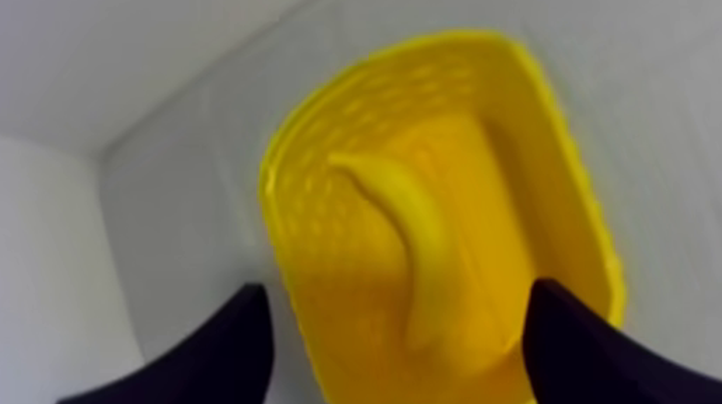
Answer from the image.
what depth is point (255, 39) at 49.4 centimetres.
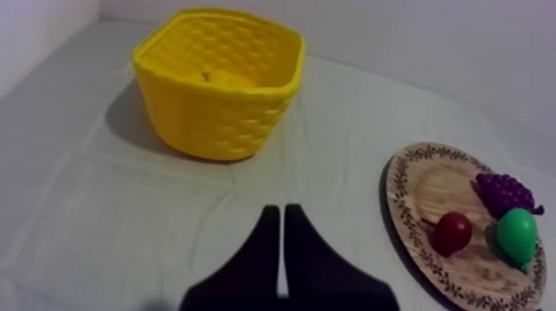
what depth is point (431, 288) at 30.9 centimetres.
